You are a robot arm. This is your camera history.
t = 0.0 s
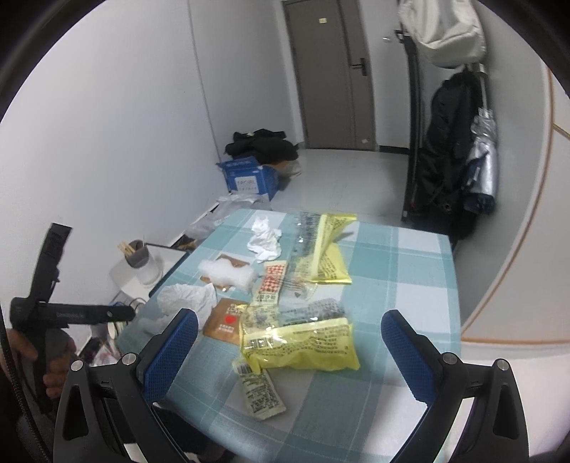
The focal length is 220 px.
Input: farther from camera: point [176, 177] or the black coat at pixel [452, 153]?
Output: point [176, 177]
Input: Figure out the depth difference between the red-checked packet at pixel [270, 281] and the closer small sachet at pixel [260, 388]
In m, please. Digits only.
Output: 0.115
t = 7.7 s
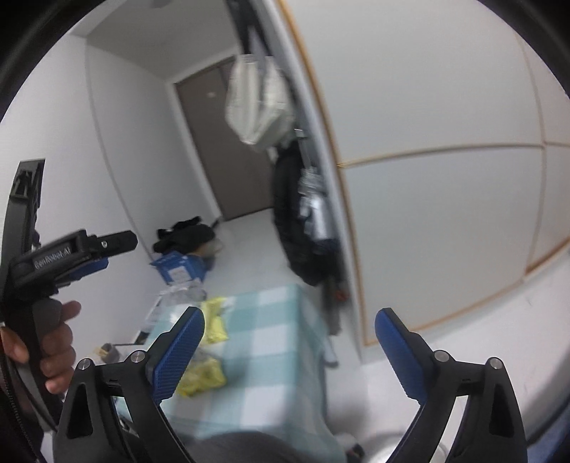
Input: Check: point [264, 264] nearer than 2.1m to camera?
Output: yes
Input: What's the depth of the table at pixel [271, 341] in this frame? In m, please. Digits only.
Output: 0.417
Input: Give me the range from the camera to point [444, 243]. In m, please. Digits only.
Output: 0.465
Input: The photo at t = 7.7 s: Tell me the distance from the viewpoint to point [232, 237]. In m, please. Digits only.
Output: 2.235
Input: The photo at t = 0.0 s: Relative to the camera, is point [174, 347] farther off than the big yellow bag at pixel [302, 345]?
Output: no
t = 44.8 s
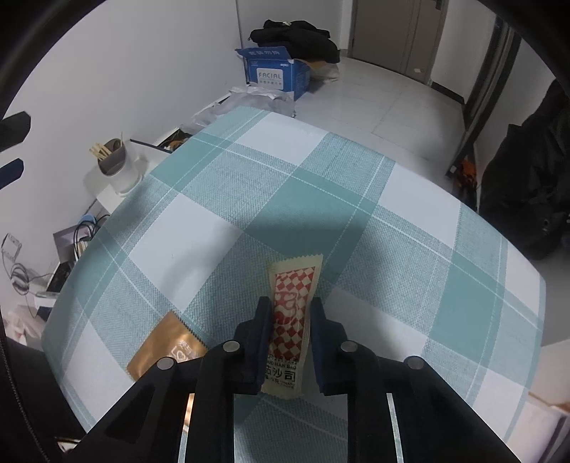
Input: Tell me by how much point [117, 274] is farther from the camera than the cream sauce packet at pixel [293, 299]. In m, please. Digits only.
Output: 0.022
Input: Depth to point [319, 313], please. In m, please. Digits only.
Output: 0.099
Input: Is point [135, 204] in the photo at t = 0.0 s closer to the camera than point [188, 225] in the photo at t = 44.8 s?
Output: no
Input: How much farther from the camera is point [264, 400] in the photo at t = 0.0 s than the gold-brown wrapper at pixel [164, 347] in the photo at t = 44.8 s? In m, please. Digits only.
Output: 0.060
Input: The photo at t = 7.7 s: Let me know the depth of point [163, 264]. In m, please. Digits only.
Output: 1.436
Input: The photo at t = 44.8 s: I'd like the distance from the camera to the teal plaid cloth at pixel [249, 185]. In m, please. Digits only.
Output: 0.170
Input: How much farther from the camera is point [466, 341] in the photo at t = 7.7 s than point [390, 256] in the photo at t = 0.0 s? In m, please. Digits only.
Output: 0.282
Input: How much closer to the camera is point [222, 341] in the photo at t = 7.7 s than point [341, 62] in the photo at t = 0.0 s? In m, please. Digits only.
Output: 1.224
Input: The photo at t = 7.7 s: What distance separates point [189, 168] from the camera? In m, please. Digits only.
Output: 2.325
